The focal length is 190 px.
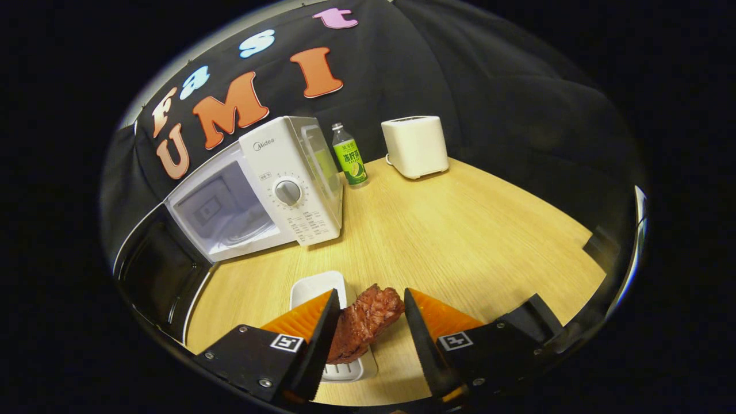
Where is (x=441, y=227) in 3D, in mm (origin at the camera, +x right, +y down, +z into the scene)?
(115, 30, 270)

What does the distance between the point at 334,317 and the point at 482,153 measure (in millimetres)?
843

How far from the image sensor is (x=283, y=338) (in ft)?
0.20

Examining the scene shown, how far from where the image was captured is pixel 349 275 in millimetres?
240

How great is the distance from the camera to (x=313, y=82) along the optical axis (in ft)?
1.67

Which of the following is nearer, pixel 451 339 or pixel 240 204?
pixel 451 339

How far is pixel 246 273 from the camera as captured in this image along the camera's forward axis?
302mm

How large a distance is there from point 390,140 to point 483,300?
1.500 feet

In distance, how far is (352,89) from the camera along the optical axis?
557 mm

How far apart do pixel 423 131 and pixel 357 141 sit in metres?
0.38

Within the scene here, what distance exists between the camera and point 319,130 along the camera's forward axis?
1.442 feet

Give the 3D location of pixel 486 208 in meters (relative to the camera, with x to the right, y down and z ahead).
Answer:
(0.206, -0.005, 0.272)

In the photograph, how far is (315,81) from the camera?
51.0cm

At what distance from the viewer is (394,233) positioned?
29.5 cm

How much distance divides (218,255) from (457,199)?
0.59m

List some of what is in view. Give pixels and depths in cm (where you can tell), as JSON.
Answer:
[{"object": "open door", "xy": [155, 276]}, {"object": "small white dish", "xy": [316, 290], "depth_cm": 19.9}, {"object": "green-labelled bottle", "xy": [349, 158], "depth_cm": 46.8}, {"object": "white toaster", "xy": [415, 146], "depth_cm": 38.0}]

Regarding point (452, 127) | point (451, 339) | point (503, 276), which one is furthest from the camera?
point (452, 127)
